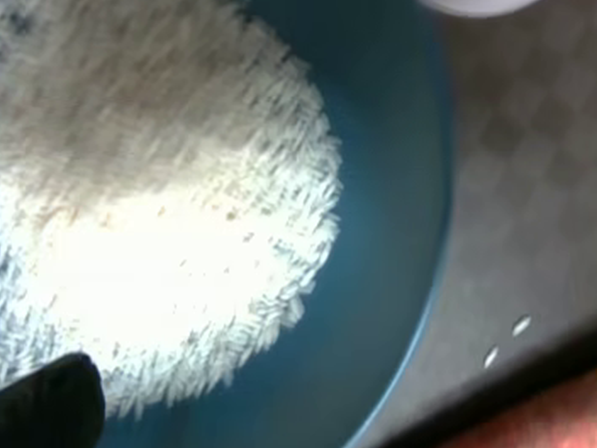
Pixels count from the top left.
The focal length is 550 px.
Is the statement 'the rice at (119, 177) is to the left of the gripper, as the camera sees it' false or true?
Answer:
true
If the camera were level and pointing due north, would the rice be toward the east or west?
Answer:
west
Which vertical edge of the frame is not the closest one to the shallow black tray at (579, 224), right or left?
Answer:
left
